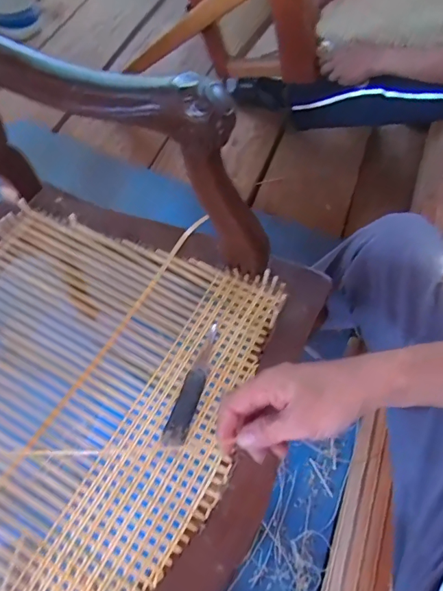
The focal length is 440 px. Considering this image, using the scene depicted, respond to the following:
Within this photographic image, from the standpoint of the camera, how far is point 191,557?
447 millimetres

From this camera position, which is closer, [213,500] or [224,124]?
[224,124]

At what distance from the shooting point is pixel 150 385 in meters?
0.529

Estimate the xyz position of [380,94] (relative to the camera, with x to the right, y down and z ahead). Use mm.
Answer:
(366, -462, 1005)

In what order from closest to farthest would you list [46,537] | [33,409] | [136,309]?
[46,537]
[33,409]
[136,309]

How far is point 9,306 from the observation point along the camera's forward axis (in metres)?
0.567

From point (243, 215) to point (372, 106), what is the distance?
746 millimetres

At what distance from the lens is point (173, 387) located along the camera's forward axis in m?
0.528

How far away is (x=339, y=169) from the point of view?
4.064 feet

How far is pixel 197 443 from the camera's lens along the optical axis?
496 millimetres

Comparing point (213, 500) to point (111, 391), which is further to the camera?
point (111, 391)

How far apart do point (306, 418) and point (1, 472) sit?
1.119 feet

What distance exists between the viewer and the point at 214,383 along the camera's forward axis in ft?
1.741

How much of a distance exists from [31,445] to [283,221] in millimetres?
842

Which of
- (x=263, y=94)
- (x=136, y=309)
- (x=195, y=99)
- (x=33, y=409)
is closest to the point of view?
(x=195, y=99)

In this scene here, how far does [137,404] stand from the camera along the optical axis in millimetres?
518

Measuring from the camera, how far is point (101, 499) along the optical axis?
0.468 m

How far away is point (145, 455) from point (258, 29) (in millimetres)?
923

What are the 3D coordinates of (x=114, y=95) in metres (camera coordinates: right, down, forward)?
(-0.101, -0.188, 0.409)

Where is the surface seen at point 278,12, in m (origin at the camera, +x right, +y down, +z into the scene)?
(0.108, -0.531, 0.819)

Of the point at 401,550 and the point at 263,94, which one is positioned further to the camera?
the point at 263,94

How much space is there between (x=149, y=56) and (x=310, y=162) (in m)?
0.506

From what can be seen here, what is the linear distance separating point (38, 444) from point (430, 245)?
0.507 m
